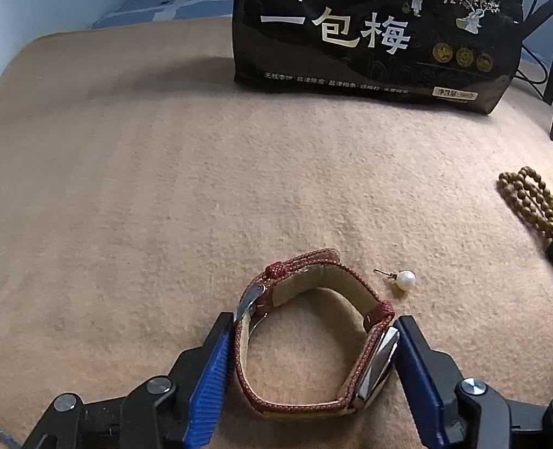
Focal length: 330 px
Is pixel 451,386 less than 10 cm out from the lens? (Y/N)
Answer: Y.
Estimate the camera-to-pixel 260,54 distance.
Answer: About 21.6 cm.
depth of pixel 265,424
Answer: Maybe 9.9 cm.
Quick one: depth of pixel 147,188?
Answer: 16.5 cm from the camera.
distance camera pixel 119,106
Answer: Pixel 119,106 sits about 21.5 cm away.
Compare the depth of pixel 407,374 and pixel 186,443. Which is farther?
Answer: That's pixel 407,374.
